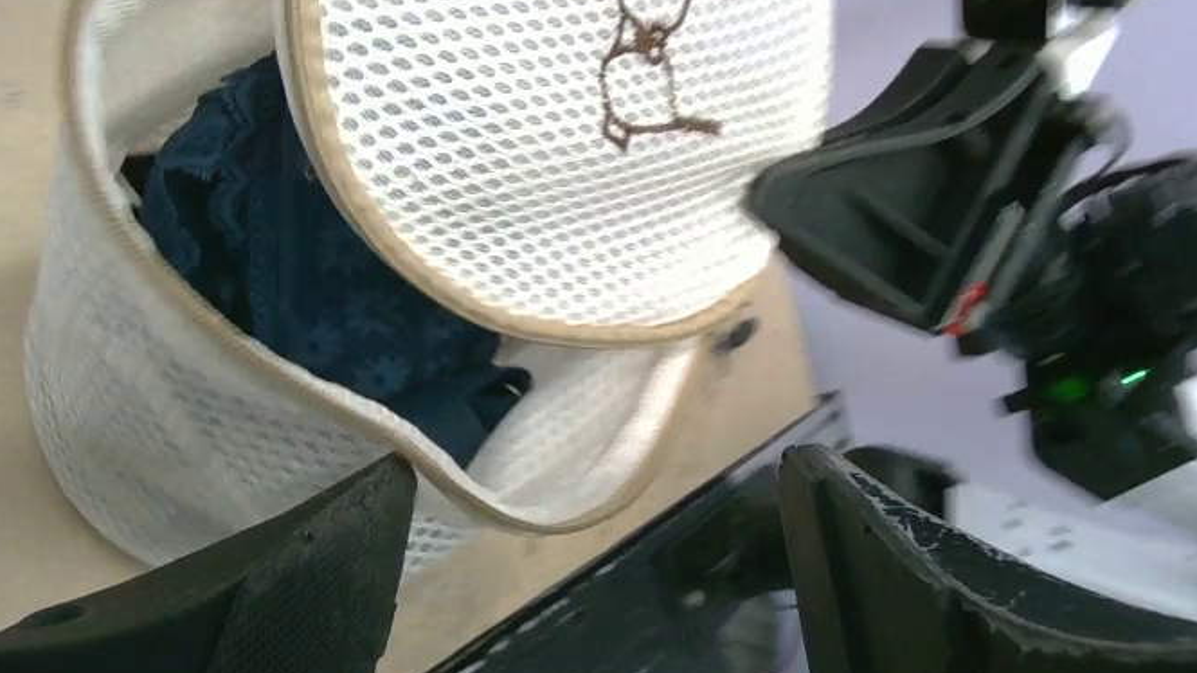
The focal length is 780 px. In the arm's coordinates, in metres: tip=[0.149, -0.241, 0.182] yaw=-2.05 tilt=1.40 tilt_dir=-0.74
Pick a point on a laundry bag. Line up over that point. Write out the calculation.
Laundry bag: at (551, 49)
Where the gripper would land: (139, 540)
Gap right in the picture: about -0.025 m (as if seen from straight overhead; perspective puts the point's pixel right of the landing spot)
Gap up in the picture: about 0.084 m
Picture right, in the arm's axes = (cos(yaw), sin(yaw)) = (cos(-2.05), sin(-2.05)) = (-0.461, -0.887)
Picture up, in the arm's axes = (-sin(yaw), cos(yaw)) = (0.887, -0.461)
Move = gap right * picture right + gap up * picture up = -0.025 * (-0.461, -0.887) + 0.084 * (0.887, -0.461) = (0.086, -0.017) m
Goal = tip + move = (0.149, -0.241) + (0.086, -0.017) = (0.235, -0.258) m
Distance to move = sqrt(0.086^2 + (-0.017)^2) = 0.088 m
Already lined up (within 0.02 m)? 0.088 >= 0.02, so no
